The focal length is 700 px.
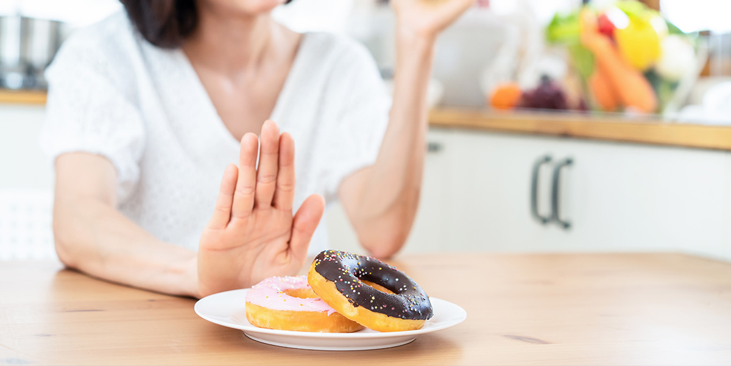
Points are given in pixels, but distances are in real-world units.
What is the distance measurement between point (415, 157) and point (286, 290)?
571 mm

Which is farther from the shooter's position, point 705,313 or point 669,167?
point 669,167

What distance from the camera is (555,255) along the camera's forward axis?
1005mm

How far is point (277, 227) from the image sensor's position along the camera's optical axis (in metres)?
0.68

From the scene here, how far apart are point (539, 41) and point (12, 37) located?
1.76 meters

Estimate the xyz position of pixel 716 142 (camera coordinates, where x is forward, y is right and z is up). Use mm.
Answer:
(1104, 558, 64)

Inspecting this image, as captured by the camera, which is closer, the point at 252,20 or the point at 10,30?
the point at 252,20

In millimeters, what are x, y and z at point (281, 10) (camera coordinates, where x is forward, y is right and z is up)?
(2771, -334, 688)

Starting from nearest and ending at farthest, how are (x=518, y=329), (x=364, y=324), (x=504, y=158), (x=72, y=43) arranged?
(x=364, y=324) < (x=518, y=329) < (x=72, y=43) < (x=504, y=158)

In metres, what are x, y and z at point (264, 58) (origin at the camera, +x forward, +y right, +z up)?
(1.34, -0.19, 0.24)

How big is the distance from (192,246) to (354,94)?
0.41m

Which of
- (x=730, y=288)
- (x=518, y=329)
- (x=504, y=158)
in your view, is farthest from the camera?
(x=504, y=158)

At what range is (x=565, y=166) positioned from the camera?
60.1 inches

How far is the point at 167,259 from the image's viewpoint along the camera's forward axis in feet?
2.45

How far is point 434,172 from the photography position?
2088mm

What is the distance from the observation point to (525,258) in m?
0.97

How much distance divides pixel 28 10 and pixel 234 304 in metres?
2.49

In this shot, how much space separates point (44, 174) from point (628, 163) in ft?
5.62

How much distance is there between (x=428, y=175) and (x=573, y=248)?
690 millimetres

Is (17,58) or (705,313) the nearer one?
(705,313)

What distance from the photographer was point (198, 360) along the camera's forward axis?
1.58 ft

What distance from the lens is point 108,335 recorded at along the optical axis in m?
0.54

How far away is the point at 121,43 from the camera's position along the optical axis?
3.91ft
